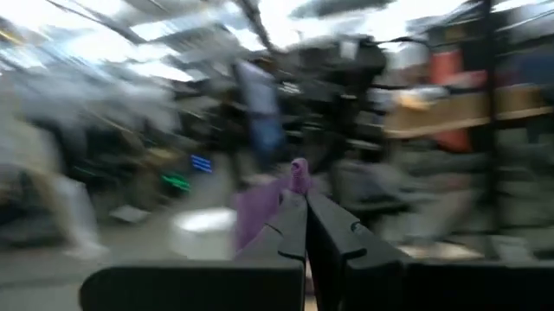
* **the spot at pixel (x=74, y=46) depth estimate:** 12.1 ft
* **the spot at pixel (x=51, y=267) depth estimate:** 9.9 ft
* **camera-to-spot at pixel (x=167, y=176) distance:** 14.0 ft
* **est. distance the spot at pixel (x=16, y=50) to the spot at pixel (x=167, y=176):** 7.8 ft
* **Euclidean the spot at pixel (x=434, y=104)–the spot at pixel (x=77, y=43):** 14.3 ft
* **camera depth of the spot at pixel (x=16, y=50):** 11.3 ft
